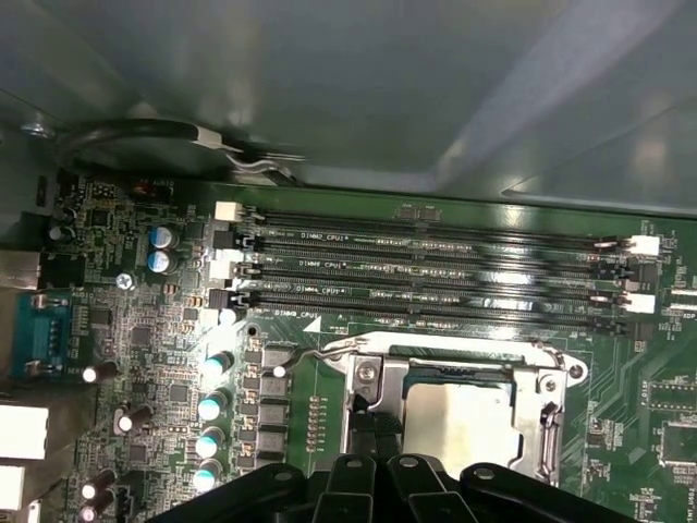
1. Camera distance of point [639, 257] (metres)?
Looks like 0.155 metres.
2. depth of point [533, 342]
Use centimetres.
Looks like 16.8 centimetres.
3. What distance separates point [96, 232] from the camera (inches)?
I'd estimate 6.6 inches.
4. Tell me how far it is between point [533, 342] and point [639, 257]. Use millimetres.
The distance is about 49 millimetres.
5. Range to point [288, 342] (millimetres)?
Its depth is about 168 millimetres.
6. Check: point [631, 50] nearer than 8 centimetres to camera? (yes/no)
Yes.
